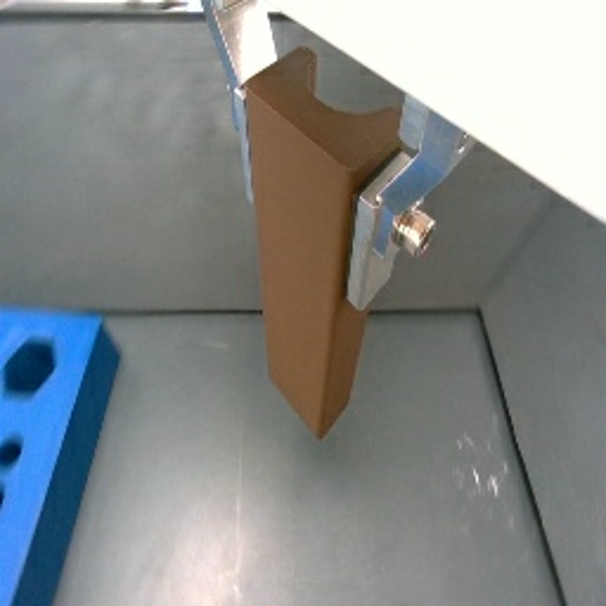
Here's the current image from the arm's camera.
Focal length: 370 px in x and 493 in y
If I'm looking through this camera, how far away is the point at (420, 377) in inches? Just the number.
14.4
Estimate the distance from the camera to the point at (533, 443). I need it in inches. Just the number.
12.6
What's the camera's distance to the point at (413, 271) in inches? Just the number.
15.1
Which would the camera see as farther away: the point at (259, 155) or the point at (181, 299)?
point at (181, 299)
